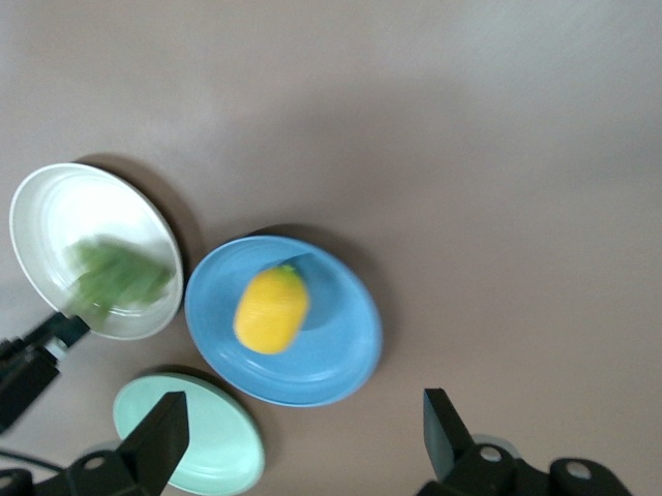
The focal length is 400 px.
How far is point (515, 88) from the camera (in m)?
0.297
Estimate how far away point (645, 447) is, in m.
0.391
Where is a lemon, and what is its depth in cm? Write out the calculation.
Position in the image: (271, 311)
Edges: (252, 350), (293, 268)
Apparent size = sqrt((293 - 252)^2 + (350 - 268)^2) = 92 px
Actual size ≈ 8.1 cm
Distance from the camera = focal length * actual size / apparent size = 400 * 8.1 / 92 = 35.2 cm
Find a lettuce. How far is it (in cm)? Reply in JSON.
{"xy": [119, 277], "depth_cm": 42.7}
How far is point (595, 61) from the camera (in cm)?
28.0
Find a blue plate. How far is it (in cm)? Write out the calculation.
Position in the image: (331, 342)
Edges: (213, 251), (354, 392)
Apparent size = sqrt((354 - 213)^2 + (392 - 251)^2) = 199 px
Actual size ≈ 20.0 cm
Distance from the camera = focal length * actual size / apparent size = 400 * 20.0 / 199 = 40.2 cm
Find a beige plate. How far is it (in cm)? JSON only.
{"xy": [62, 207], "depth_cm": 42.2}
